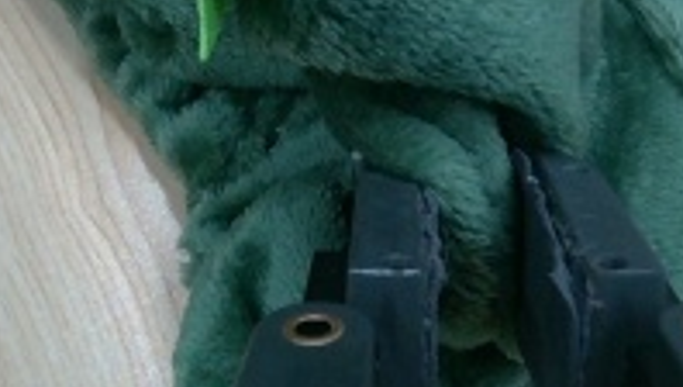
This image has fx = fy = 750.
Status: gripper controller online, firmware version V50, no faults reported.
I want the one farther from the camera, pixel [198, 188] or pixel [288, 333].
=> pixel [198, 188]
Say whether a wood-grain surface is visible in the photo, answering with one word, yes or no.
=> Yes
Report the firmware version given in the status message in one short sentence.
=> The firmware version is V50.
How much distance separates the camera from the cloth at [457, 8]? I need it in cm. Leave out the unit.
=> 8.6
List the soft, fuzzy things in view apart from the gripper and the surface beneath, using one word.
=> Fabric
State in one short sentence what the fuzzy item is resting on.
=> The fuzzy green item is resting on a light wood-grain surface.
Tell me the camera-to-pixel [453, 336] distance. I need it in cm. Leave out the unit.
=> 9.7
